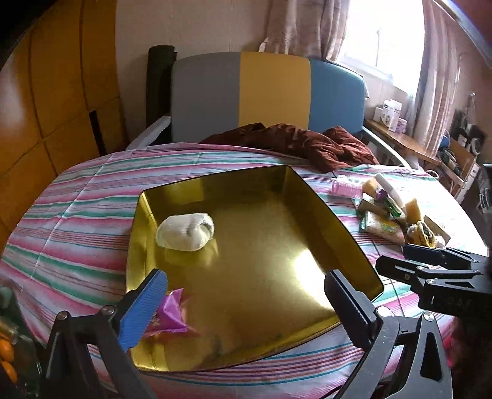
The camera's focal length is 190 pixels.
> Jaw opening for the rolled white sock? No need to be exact.
5cm, roughly.
> From the camera's point of view, which is nearer: the gold tray or the purple wrapper?
The purple wrapper is closer to the camera.
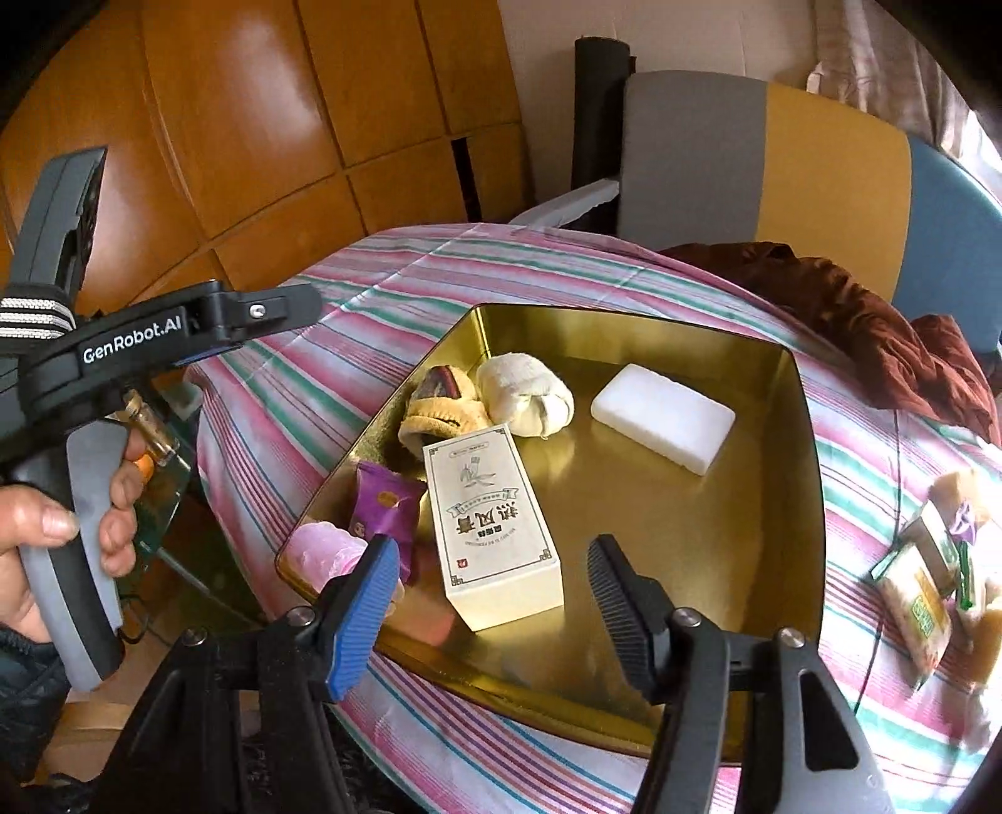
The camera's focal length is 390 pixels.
> From the camera's point of view, which is nearer: the gold tray or the white soap bar?
The gold tray is closer to the camera.
